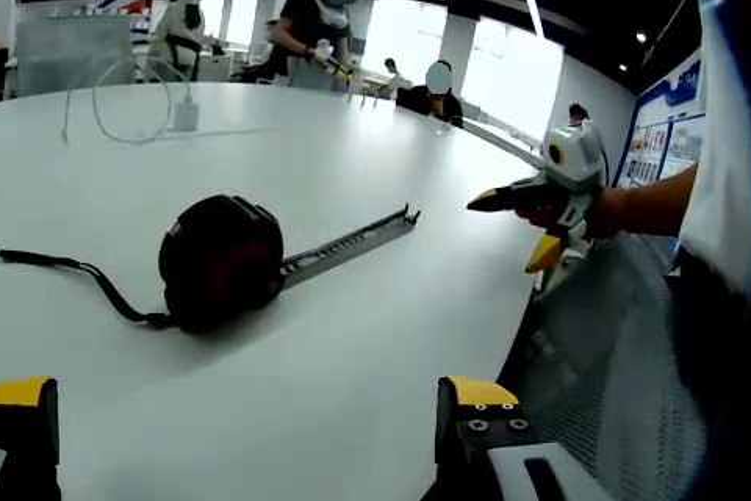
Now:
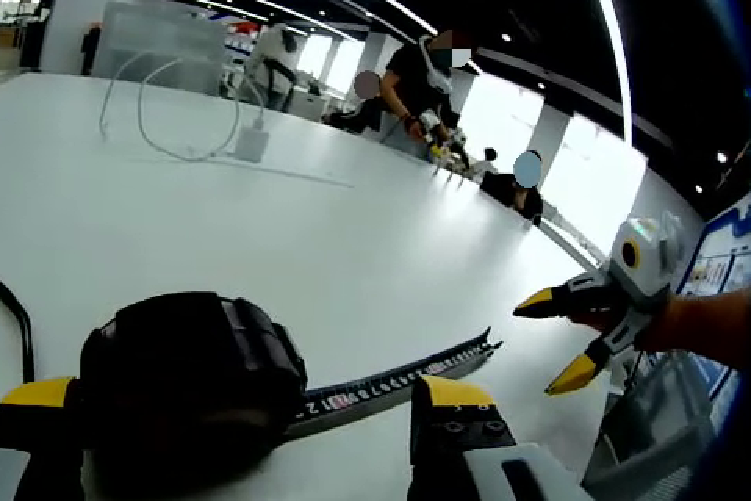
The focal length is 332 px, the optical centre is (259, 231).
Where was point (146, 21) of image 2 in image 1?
[51, 28]
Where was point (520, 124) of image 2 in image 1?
[427, 36]
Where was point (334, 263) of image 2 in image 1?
[277, 188]
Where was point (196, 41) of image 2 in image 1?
[100, 35]
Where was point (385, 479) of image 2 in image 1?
[356, 304]
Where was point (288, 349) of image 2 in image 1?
[268, 215]
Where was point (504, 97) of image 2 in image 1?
[407, 15]
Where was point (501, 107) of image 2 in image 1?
[405, 24]
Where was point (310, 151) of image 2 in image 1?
[236, 109]
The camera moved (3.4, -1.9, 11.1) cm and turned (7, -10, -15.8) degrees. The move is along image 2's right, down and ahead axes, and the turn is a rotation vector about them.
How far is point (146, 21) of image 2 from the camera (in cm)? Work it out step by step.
In image 1: (51, 28)
Lens distortion: too large to triangulate
Depth ≈ 92.9 cm
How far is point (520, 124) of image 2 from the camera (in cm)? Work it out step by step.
In image 1: (427, 36)
Lens distortion: too large to triangulate
Depth ≈ 404.9 cm
